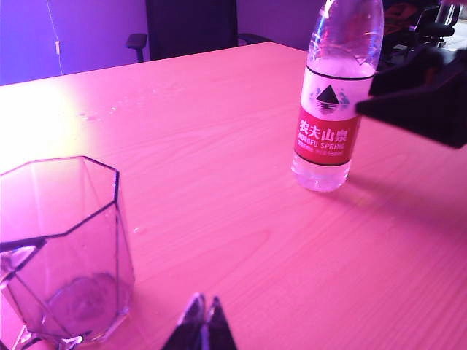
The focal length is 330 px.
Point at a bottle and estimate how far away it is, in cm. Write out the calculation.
Position in the image: (346, 40)
Edges: (302, 87), (366, 98)
Apparent size = sqrt((366 - 302)^2 + (98 - 87)^2) = 65 px
Actual size ≈ 5.8 cm
Distance = focal length * actual size / apparent size = 330 * 5.8 / 65 = 29.4 cm
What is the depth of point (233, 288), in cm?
25.9
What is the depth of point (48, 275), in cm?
16.4
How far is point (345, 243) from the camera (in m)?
0.304
